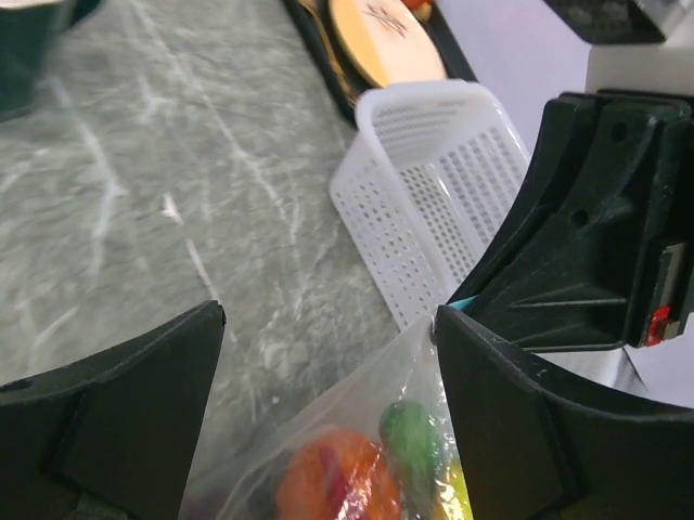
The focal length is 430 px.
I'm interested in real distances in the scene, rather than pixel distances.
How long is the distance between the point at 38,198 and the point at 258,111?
8.06 inches

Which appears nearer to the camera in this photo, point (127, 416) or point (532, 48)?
point (127, 416)

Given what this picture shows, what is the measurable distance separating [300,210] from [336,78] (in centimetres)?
17.9

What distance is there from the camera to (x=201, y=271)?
0.314 metres

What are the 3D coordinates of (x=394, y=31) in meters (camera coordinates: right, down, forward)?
(0.069, -0.328, 0.597)

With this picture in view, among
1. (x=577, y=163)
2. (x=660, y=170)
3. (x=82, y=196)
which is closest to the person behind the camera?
(x=660, y=170)

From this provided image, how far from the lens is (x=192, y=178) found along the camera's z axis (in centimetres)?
33.4

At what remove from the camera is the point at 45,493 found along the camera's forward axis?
0.217ft

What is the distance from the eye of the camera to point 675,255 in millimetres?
160

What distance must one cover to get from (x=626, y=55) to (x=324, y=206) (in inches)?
10.97

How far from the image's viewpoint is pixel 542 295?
18.2cm

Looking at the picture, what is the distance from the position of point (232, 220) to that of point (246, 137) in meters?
0.088

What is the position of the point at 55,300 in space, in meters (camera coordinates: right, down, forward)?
(-0.173, 0.023, 0.251)

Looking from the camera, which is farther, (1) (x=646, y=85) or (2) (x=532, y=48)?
(2) (x=532, y=48)

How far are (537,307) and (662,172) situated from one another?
0.068m

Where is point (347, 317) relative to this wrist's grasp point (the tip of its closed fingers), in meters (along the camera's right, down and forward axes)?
(0.008, 0.032, 0.235)

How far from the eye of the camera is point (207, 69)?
379 millimetres

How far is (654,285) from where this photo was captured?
16.5cm

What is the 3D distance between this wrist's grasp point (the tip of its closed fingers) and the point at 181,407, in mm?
57

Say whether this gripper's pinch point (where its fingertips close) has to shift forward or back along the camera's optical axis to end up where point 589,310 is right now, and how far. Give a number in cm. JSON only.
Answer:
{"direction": "forward", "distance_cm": 4.0}

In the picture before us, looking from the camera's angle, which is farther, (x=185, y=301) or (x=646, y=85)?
(x=185, y=301)

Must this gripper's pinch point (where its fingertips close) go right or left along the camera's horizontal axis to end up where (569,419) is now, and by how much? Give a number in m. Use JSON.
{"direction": "right", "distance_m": 0.038}

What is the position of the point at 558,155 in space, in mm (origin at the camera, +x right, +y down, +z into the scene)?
(89, -45, 175)

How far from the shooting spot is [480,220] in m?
0.522

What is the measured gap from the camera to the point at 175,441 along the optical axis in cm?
10.9

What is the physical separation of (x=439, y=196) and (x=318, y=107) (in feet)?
0.600

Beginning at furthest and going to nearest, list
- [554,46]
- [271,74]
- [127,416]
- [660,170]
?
[554,46], [271,74], [660,170], [127,416]
